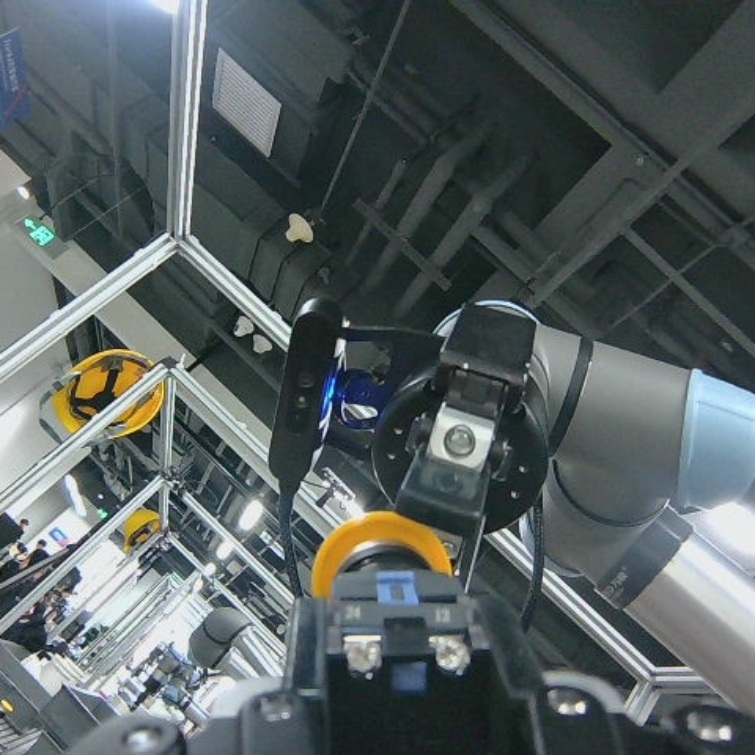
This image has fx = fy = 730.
Prompt: How far must the end effector move forward until its tips are level with the cap @ (383, 551)?
Response: 1.2 inches.

Prompt: In the image from the wrist camera, what shift lines the gripper up on the cap @ (383, 551)?
Response: Left: 0.1 inches and up: 0.4 inches.

